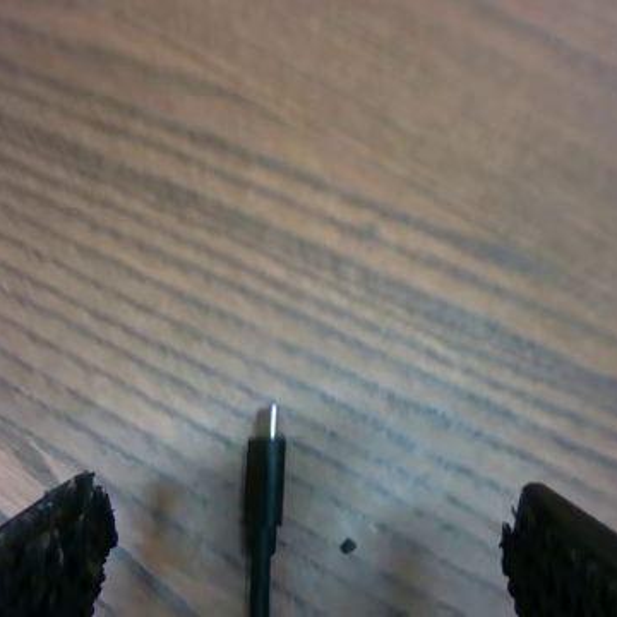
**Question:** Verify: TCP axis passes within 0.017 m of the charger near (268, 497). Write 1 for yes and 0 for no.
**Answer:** 0

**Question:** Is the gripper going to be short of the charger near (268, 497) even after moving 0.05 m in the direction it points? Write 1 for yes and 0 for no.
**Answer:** 0

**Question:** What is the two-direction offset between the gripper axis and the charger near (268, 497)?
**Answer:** 0.012 m left, 0.026 m down

